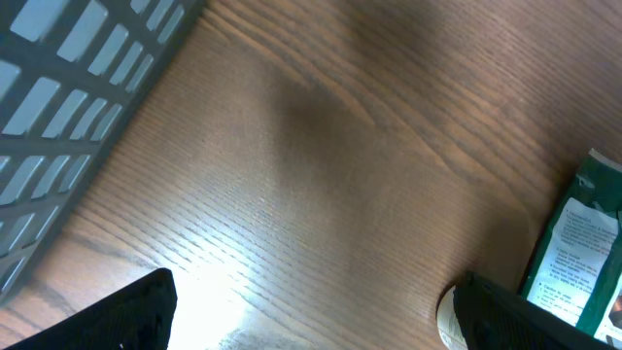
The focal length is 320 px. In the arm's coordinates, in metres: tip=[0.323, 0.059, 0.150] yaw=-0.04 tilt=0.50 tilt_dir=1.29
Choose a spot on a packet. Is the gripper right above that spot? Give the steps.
Packet: pixel (573, 281)
Where the gripper would land: (286, 221)
Error right in the picture ≈ 0.242 m
Error up in the picture ≈ -0.051 m
Picture right, in the arm's axes = (cos(yaw), sin(yaw)) = (cos(-0.04), sin(-0.04)) = (0.999, -0.040)
Picture up, in the arm's axes = (-sin(yaw), cos(yaw)) = (0.040, 0.999)
Move = error right · picture right + error up · picture up = 0.242 · (0.999, -0.040) + (-0.051) · (0.040, 0.999) = (0.240, -0.061) m
Target = tip + move = (0.323, 0.059) + (0.240, -0.061) = (0.563, -0.002) m
Length of the move = √(0.240² + (-0.061)²) = 0.248 m
Lined up (within 0.02 m)? 0.248 ≥ 0.02, so no
